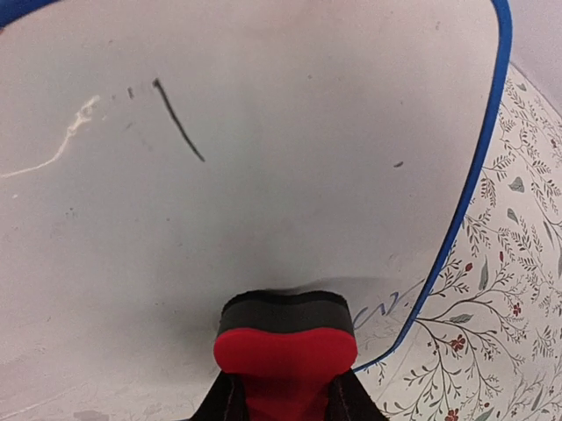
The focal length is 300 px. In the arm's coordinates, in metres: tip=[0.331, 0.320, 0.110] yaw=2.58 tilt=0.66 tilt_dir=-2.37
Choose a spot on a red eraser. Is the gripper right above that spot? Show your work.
Red eraser: at (285, 353)
Going straight down, the gripper lands at: (286, 361)
Error right in the image ~ -0.004 m
Error up in the image ~ 0.010 m
Image right, in the arm's axes = (cos(yaw), sin(yaw)) = (cos(2.58), sin(2.58)) = (-0.846, 0.533)
Image up, in the arm's axes = (-sin(yaw), cos(yaw)) = (-0.533, -0.846)
Move = error right * image right + error up * image up = -0.004 * (-0.846, 0.533) + 0.010 * (-0.533, -0.846) = (-0.002, -0.011) m
Target = tip + move = (0.331, 0.320) + (-0.002, -0.011) = (0.329, 0.309) m
Length of the move = sqrt((-0.002)**2 + (-0.011)**2) = 0.011 m
Lined up (within 0.02 m)? 0.011 < 0.02, so yes
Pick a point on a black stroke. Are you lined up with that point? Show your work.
Black stroke: at (173, 116)
Going straight down, the gripper lands at: (286, 361)
Error right in the image ~ -0.028 m
Error up in the image ~ 0.059 m
Image right, in the arm's axes = (cos(yaw), sin(yaw)) = (cos(2.58), sin(2.58)) = (-0.846, 0.533)
Image up, in the arm's axes = (-sin(yaw), cos(yaw)) = (-0.533, -0.846)
Move = error right * image right + error up * image up = -0.028 * (-0.846, 0.533) + 0.059 * (-0.533, -0.846) = (-0.008, -0.065) m
Target = tip + move = (0.331, 0.320) + (-0.008, -0.065) = (0.323, 0.255) m
Length of the move = sqrt((-0.008)**2 + (-0.065)**2) = 0.065 m
Lined up (within 0.02 m)? 0.065 >= 0.02, so no
